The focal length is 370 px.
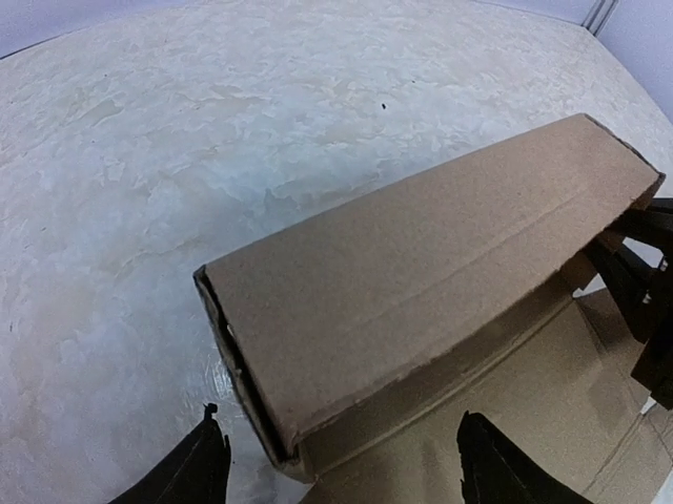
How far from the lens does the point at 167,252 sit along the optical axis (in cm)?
21.1

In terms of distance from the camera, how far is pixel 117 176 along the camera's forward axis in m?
0.231

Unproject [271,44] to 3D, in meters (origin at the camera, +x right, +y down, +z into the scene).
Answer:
(-0.064, -0.203, 0.320)

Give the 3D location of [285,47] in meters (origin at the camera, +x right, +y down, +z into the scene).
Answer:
(-0.050, -0.198, 0.319)

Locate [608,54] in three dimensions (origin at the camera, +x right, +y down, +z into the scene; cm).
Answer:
(48.8, -35.9, 47.7)

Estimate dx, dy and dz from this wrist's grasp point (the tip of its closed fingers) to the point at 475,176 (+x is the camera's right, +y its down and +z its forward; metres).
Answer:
(0.043, -0.075, 0.018)

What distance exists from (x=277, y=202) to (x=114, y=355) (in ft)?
0.455

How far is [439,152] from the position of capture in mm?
276

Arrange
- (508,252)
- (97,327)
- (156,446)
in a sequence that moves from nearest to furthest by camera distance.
(508,252), (156,446), (97,327)

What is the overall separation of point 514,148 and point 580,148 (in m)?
0.035

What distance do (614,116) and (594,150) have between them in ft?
1.231

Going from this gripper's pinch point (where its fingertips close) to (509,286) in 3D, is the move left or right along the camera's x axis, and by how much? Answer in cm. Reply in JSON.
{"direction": "right", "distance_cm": 4.3}

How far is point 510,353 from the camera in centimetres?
20.1

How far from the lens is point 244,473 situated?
16.1cm

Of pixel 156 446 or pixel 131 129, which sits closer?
pixel 156 446

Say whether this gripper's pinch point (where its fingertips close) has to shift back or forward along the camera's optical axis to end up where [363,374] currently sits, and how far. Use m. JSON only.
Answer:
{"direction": "back", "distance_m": 0.018}

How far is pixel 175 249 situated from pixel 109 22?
0.349 m

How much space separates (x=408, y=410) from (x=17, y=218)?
299 millimetres

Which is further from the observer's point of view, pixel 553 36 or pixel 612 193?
pixel 553 36

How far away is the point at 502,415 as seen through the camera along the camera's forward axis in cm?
18.3

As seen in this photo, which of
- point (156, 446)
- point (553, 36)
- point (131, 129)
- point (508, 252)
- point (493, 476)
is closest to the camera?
point (493, 476)

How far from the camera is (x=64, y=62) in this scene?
0.950ft

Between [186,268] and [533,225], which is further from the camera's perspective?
[186,268]

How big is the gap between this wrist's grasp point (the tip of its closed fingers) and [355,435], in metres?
0.090

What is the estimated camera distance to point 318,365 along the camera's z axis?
0.078m

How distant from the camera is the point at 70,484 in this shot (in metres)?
0.139

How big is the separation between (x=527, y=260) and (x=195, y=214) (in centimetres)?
19.7
